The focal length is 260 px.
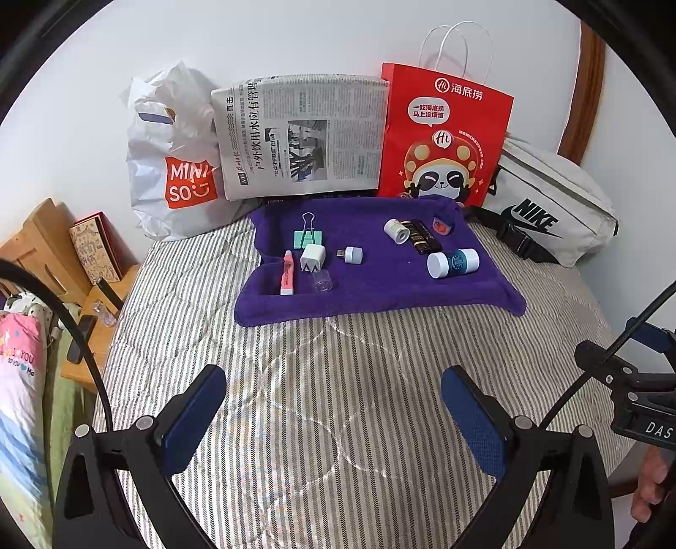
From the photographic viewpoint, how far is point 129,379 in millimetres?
244

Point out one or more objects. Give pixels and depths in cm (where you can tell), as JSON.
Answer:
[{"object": "purple towel", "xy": [380, 287]}, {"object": "book", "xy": [93, 253]}, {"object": "white charger plug", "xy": [312, 257], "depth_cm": 33.5}, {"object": "red panda paper bag", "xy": [444, 139], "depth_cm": 35.3}, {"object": "white Miniso bag", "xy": [173, 168], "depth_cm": 30.4}, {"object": "teal-and-white bottle", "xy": [453, 262], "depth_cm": 32.8}]

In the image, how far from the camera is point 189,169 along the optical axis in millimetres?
303

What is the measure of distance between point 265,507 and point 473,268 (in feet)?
1.292

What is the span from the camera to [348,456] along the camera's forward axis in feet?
0.693

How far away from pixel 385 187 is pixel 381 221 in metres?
0.065

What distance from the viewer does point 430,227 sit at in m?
0.423

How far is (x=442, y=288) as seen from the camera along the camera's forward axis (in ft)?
0.972

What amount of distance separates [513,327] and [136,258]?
899 millimetres

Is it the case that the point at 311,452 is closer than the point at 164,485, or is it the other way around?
the point at 164,485

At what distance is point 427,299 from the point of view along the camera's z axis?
11.83 inches

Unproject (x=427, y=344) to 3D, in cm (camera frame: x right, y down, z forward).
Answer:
(11.2, 6.1, 29.0)

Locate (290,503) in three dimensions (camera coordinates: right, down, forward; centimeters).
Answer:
(-4.0, 19.4, 18.0)

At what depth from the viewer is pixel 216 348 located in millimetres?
282

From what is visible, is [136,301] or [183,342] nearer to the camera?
[183,342]

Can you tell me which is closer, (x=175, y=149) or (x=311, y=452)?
(x=311, y=452)

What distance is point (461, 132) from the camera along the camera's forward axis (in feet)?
1.114

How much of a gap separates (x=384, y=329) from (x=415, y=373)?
6.5 centimetres
